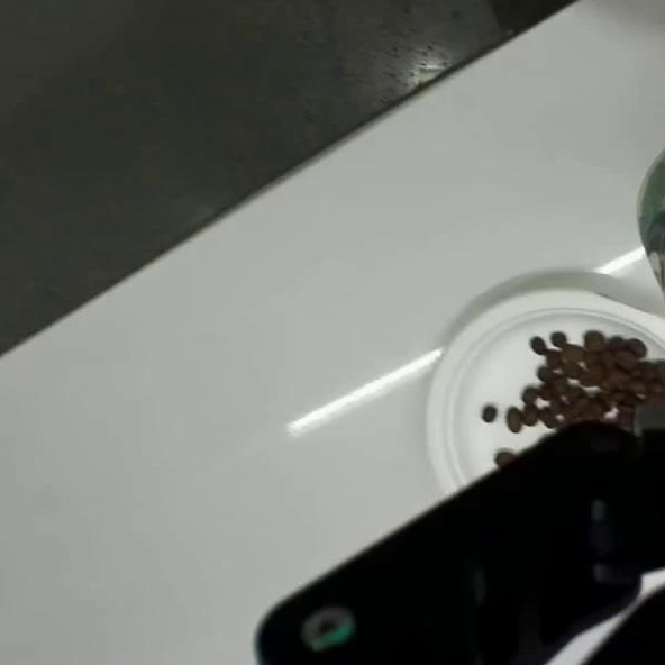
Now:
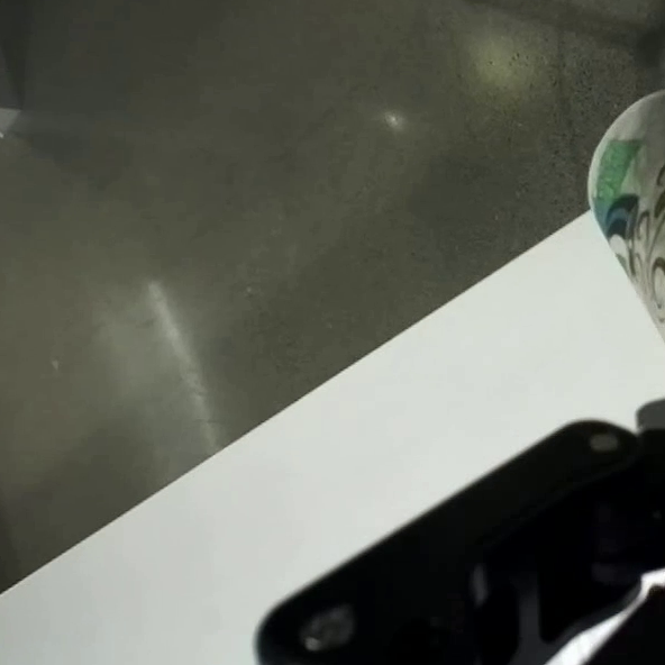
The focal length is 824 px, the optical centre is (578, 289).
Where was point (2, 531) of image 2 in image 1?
out of view
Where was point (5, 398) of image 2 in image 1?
out of view
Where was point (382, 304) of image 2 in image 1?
[103, 160]
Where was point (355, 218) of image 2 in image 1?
[54, 61]
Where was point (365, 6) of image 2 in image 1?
out of view
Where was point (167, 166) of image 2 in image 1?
out of view
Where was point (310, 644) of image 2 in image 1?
on the gripper
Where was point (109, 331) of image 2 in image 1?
out of view
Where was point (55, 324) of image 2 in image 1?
out of view
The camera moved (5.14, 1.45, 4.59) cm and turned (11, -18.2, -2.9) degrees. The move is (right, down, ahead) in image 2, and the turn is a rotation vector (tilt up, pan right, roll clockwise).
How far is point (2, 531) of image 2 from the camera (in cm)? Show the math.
Match in image 1: out of view, so can't triangulate
Depth ≈ 248.8 cm
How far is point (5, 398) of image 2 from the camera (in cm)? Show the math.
Match in image 1: out of view, so can't triangulate
Depth ≈ 244.1 cm
